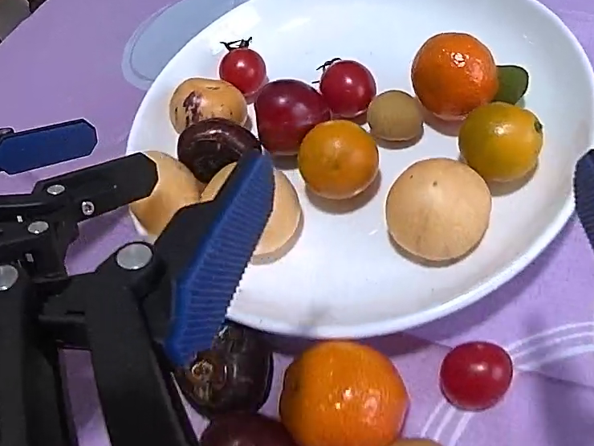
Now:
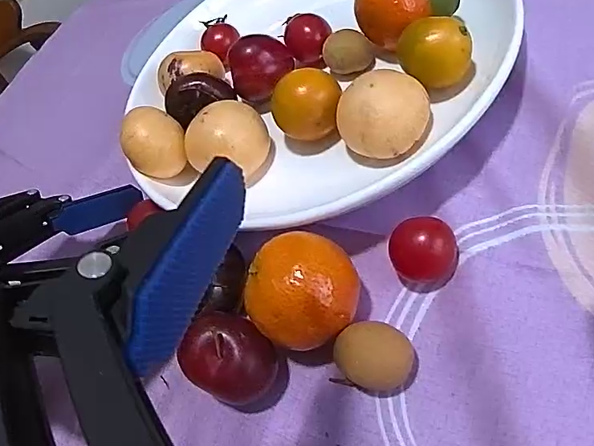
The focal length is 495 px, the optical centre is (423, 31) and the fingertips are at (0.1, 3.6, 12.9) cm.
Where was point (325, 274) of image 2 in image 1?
[371, 391]
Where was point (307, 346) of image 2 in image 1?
out of view
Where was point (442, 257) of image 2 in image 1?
[499, 384]
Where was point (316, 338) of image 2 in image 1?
out of view
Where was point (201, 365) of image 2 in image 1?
out of view
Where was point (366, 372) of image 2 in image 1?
out of view
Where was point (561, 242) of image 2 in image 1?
out of view
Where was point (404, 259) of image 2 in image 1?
[459, 384]
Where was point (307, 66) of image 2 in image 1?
[344, 119]
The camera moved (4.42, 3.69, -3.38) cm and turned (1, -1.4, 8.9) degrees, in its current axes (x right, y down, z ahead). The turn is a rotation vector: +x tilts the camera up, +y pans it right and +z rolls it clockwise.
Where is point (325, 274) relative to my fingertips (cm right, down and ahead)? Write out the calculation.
In image 1: (371, 391)
Lens distortion: too large to triangulate
Depth by eye ~ 16.1 cm
Right of the camera ~ -3.6 cm
Down from the camera ~ 8.8 cm
Offset = (right, down, depth) - fingertips = (-3.6, 8.8, 16.1) - (0.1, 3.6, 12.9) = (-3.7, 5.2, 3.2) cm
Between the fingers? no
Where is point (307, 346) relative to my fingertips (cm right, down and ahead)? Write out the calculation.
In image 1: out of view, so can't triangulate
Depth by eye ~ 15.5 cm
Right of the camera ~ -4.4 cm
Down from the camera ~ 11.9 cm
Offset = (right, down, depth) - fingertips = (-4.4, 11.9, 15.5) - (0.1, 3.6, 12.9) = (-4.5, 8.3, 2.6) cm
Between the fingers? no
